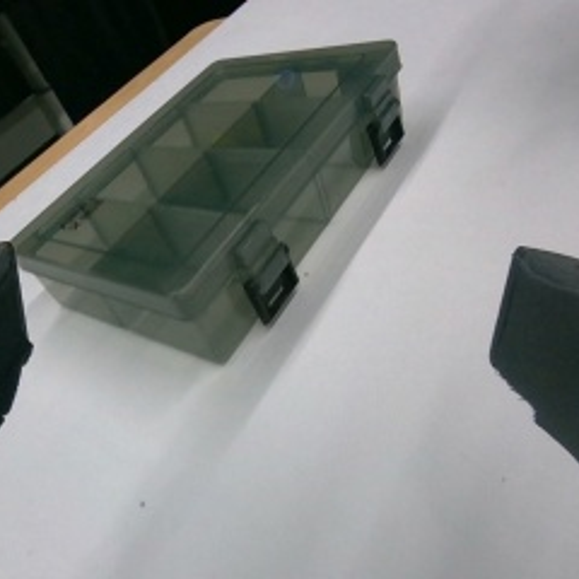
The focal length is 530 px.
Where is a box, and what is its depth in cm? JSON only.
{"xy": [170, 242], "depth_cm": 22.1}
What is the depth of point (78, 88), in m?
1.89
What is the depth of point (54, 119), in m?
1.82
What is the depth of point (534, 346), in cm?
8.4
